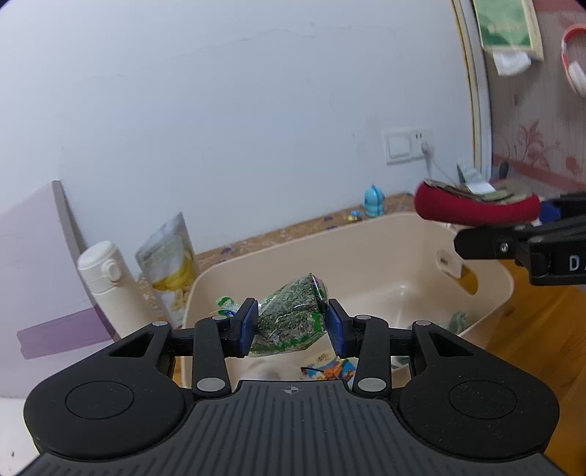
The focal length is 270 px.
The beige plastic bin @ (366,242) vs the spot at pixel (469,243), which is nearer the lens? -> the spot at pixel (469,243)
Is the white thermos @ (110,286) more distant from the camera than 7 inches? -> yes
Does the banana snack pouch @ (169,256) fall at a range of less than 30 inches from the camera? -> yes
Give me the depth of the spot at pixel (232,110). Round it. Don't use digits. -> twenty-one inches
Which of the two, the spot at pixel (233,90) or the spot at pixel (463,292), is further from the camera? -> the spot at pixel (233,90)
